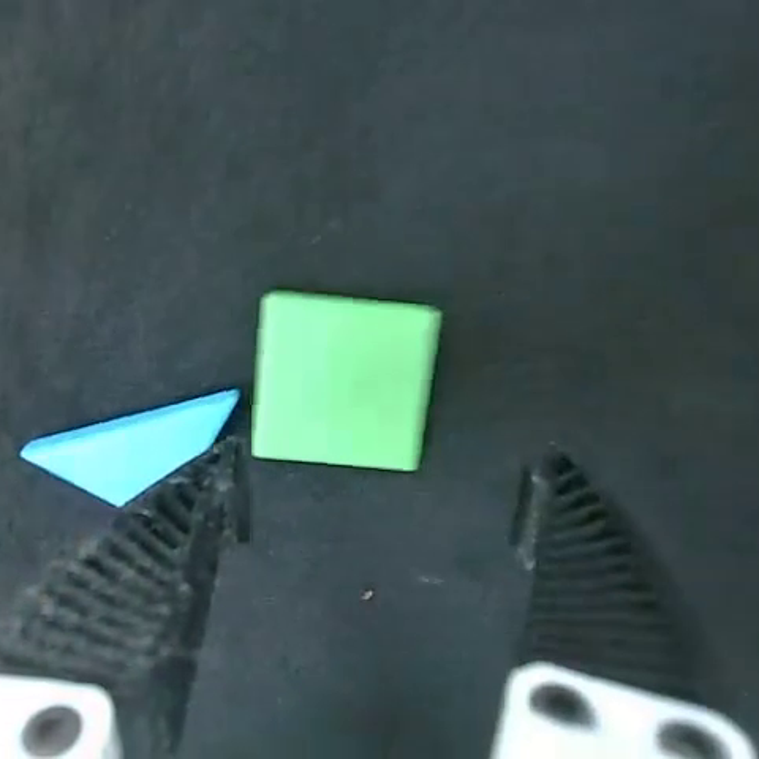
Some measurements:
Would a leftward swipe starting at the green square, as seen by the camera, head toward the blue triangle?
yes
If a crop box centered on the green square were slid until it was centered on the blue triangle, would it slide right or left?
left
